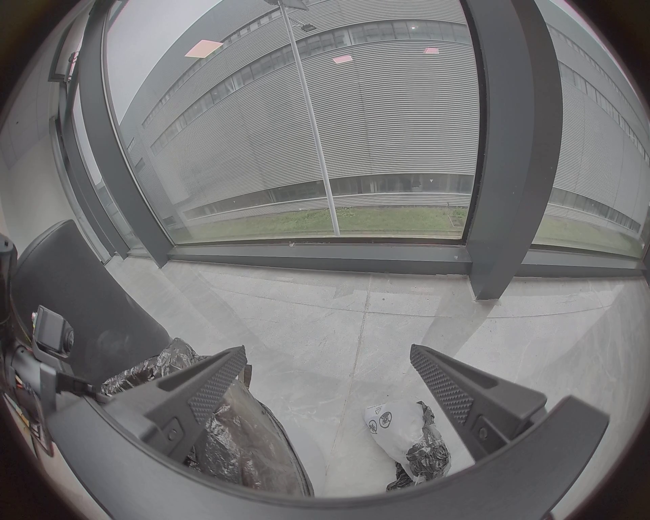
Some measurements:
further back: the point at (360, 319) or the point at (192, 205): The point at (192, 205).
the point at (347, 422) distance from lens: 21.6 cm.
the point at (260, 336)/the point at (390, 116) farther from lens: The point at (260, 336).
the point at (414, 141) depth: 29.1 cm.
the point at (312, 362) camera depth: 30.6 cm.
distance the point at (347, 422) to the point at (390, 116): 55.5 cm.
